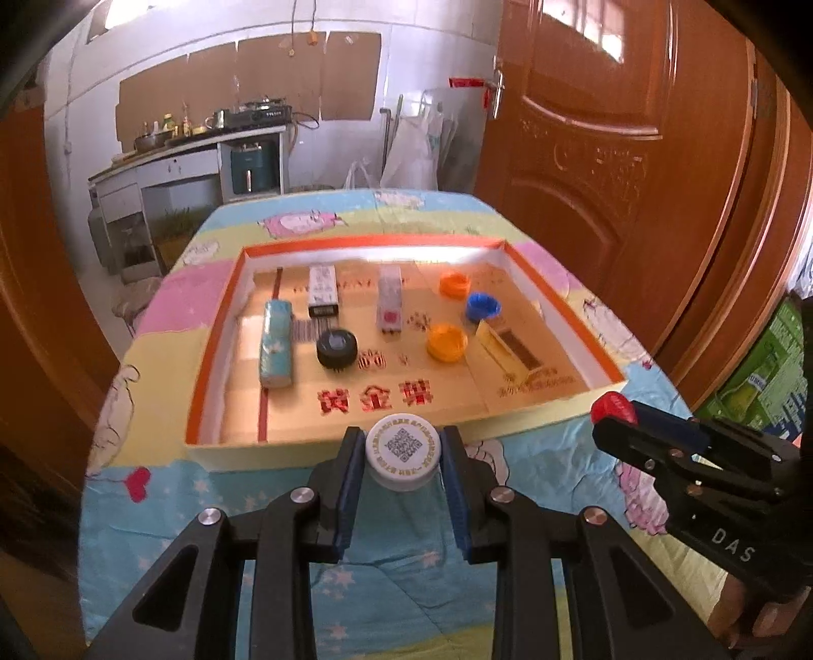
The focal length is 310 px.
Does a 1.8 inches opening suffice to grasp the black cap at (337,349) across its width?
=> Yep.
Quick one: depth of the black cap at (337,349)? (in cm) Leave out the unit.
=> 21
